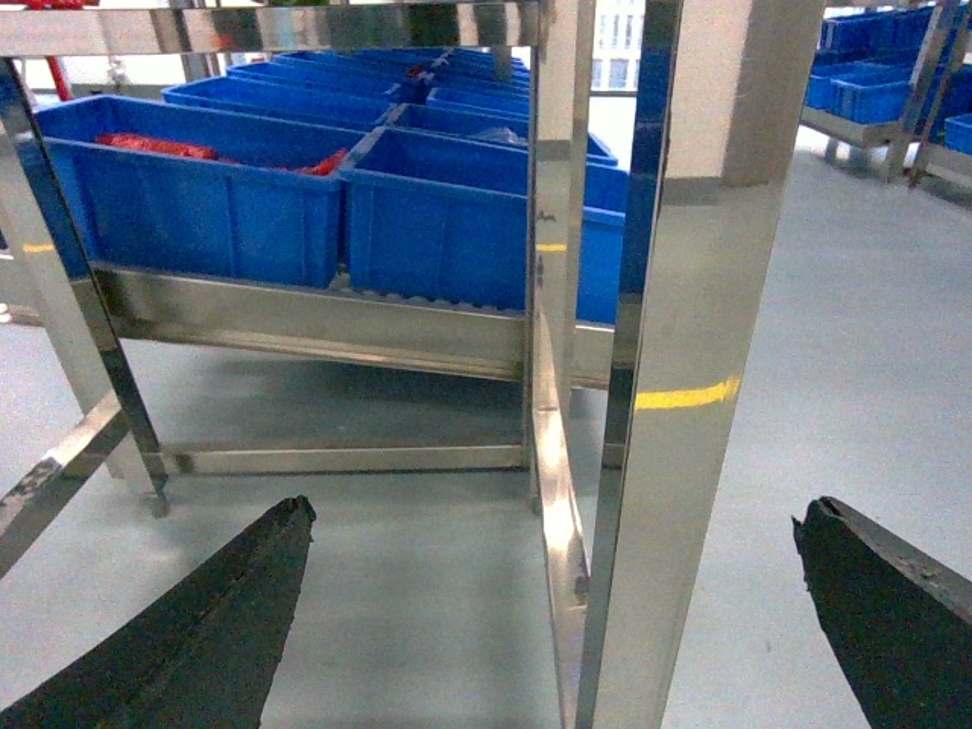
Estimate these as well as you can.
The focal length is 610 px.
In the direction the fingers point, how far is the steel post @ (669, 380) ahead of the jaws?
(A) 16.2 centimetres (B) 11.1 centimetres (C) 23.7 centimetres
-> B
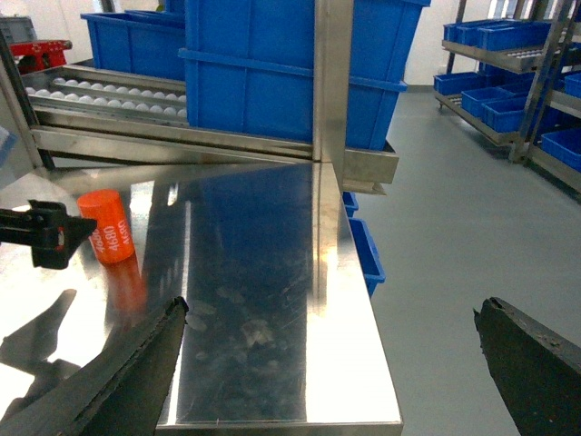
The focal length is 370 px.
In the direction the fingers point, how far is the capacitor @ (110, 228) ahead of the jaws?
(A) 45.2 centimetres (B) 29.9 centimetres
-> B
